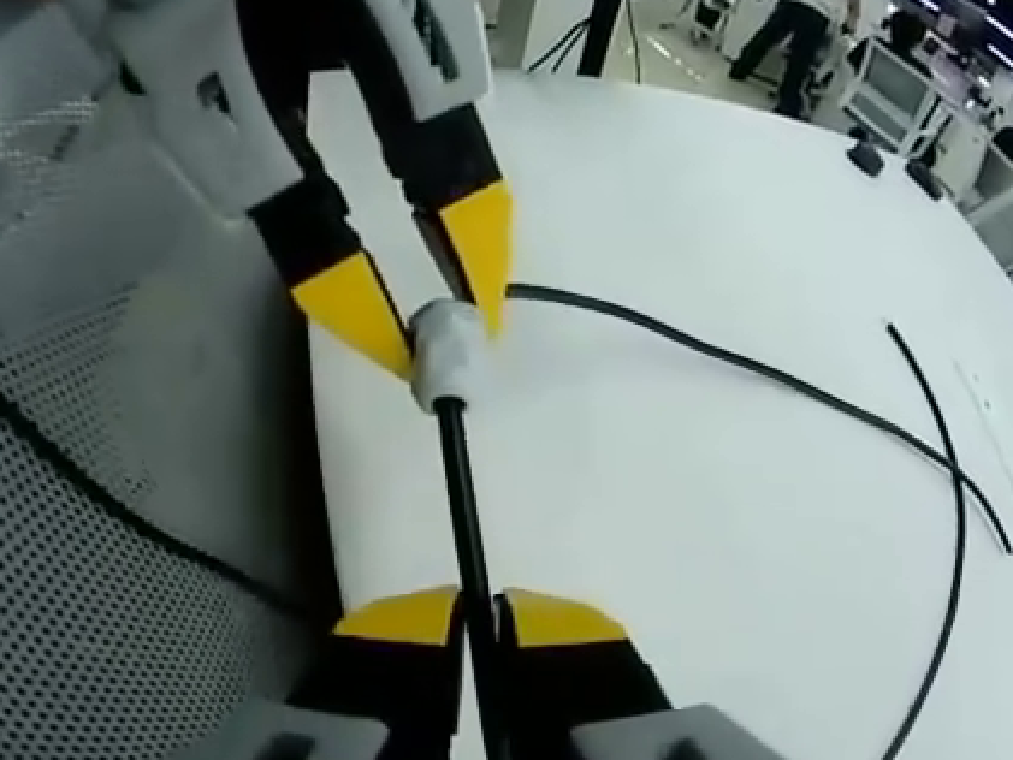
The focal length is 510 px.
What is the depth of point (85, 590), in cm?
9.7
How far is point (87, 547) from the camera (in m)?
0.10
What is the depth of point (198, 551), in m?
0.15
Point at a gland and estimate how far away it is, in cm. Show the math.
Position in the image: (443, 352)
Endpoints: (415, 354), (484, 354)
Size in pixels = 484 − 415 = 69 px
Real size ≈ 1.8 cm
Distance from the camera = focal length × real size ÷ size in pixels = 510 × 1.8 ÷ 69 = 13.3 cm
